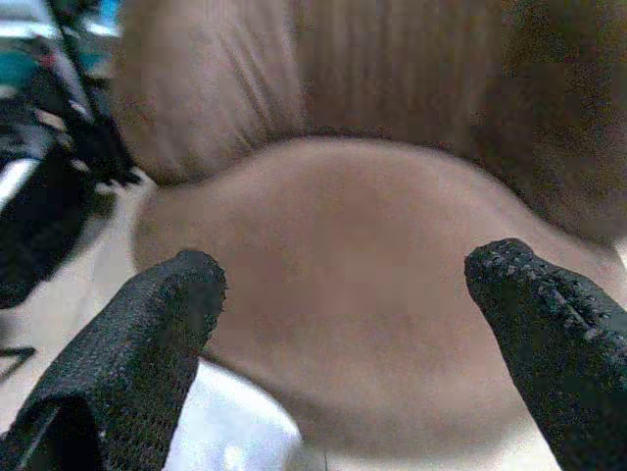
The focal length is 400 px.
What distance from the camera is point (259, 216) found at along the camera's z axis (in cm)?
60.3

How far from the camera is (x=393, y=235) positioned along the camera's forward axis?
570 millimetres

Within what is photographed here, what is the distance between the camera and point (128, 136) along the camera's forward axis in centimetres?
62.6

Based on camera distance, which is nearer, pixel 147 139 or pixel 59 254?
pixel 147 139

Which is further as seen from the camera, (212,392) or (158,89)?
(158,89)

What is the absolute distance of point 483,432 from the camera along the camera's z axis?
511 millimetres

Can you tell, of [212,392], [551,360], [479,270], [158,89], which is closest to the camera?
[551,360]

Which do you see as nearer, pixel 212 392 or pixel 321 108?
pixel 212 392

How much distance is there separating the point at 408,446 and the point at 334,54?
637 millimetres

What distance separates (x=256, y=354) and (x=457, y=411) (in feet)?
0.81

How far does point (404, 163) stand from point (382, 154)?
0.157 feet

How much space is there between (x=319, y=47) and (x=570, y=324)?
0.73 meters

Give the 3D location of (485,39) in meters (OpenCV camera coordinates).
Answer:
(0.292, -0.318, 0.654)

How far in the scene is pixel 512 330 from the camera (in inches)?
3.39

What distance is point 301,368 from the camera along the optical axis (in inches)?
18.52

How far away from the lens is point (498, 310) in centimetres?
9.2

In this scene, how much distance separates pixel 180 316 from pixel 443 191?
64.5 cm

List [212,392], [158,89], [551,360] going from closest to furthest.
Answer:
1. [551,360]
2. [212,392]
3. [158,89]

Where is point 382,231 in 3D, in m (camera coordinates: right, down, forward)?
(0.106, -0.003, 0.576)

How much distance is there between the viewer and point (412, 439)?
51.5cm

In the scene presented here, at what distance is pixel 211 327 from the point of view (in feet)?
0.33

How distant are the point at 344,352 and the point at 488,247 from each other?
395 millimetres

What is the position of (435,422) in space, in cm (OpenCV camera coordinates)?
(15.2, 22.5, 47.7)
